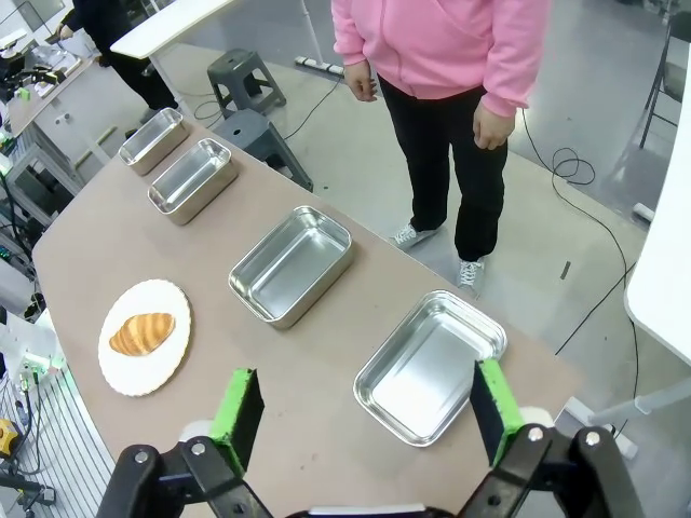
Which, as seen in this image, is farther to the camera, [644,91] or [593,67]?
[593,67]

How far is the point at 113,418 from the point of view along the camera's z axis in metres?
0.573

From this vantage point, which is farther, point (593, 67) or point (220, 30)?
point (220, 30)

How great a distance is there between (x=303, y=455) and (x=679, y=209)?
0.763 metres

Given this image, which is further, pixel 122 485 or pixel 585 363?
pixel 585 363

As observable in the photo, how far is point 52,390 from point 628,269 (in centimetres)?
208.0

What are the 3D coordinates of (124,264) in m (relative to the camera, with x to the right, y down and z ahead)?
(-0.470, -0.004, 0.738)

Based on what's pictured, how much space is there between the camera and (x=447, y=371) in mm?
502

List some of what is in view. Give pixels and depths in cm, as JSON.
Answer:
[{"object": "bread", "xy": [141, 334], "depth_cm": 59.4}]

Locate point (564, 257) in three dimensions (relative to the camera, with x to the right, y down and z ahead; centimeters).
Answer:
(90.8, -4.0, 145.5)

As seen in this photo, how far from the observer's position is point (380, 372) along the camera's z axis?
509 mm

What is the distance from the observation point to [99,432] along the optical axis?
56.6 cm

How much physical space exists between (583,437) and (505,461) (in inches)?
1.06

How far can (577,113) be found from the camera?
1.771 meters

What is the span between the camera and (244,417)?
0.416 feet

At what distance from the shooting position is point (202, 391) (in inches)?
22.23

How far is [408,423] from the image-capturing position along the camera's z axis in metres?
0.480

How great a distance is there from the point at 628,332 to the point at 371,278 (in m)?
1.274
